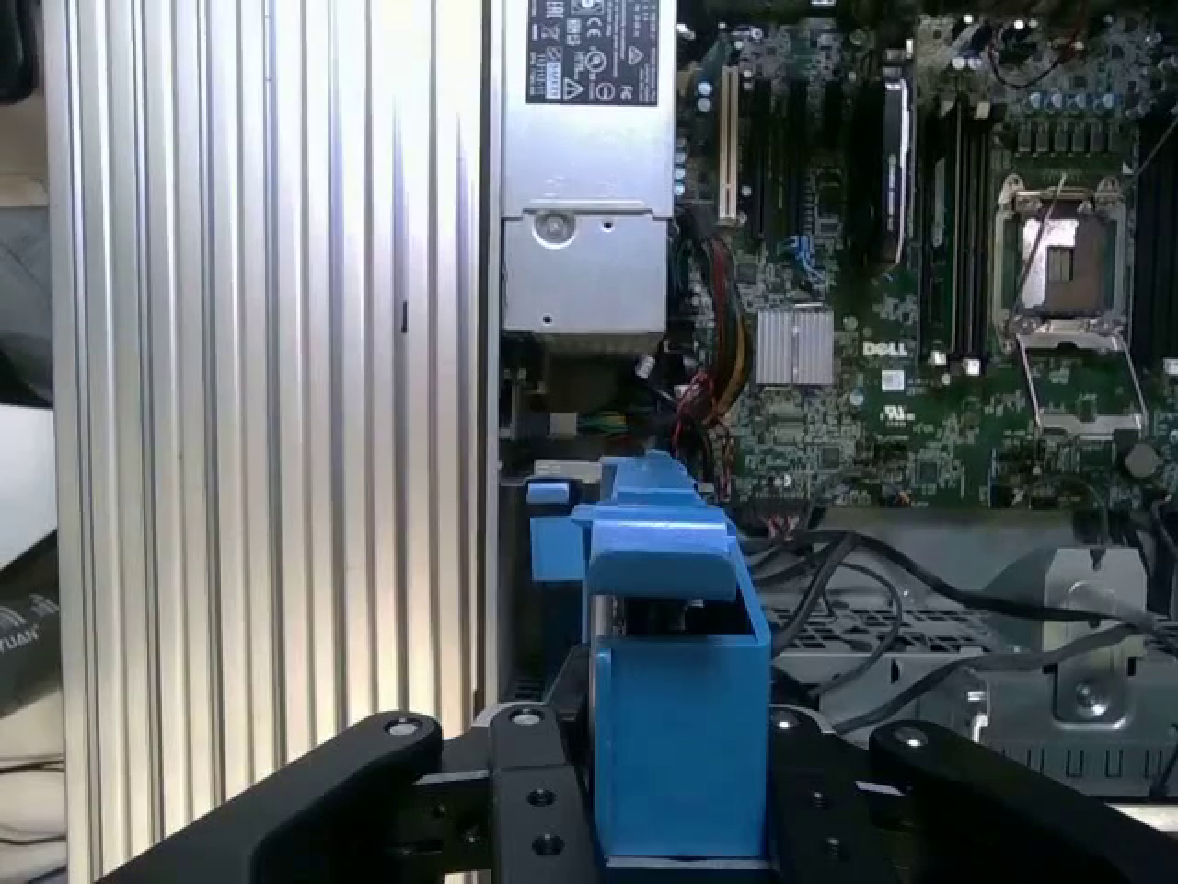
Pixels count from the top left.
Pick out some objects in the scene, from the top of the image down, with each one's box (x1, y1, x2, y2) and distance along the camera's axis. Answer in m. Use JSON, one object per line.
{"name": "silver ribbed metal panel", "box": [44, 0, 493, 882], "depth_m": 0.436}
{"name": "green computer motherboard", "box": [720, 17, 1178, 506], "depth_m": 0.423}
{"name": "silver ribbed metal panel", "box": [755, 308, 834, 385], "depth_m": 0.415}
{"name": "black cable", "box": [782, 530, 1156, 634], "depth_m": 0.399}
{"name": "black cable", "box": [771, 534, 856, 659], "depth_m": 0.428}
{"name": "black cable", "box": [834, 626, 1136, 735], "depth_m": 0.317}

